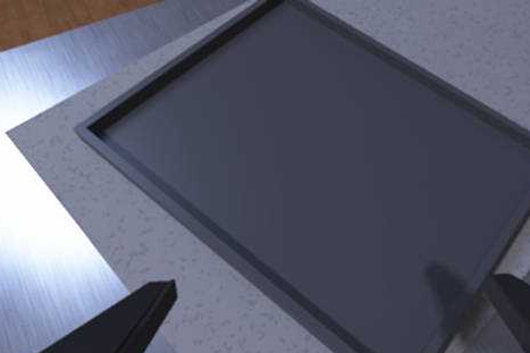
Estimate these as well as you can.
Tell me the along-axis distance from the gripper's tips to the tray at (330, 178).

Around 6.9 in forward.

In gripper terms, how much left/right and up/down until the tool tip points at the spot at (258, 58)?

Jog 2.1 in left and 2.2 in up.

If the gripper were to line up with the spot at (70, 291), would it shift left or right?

My answer: left.

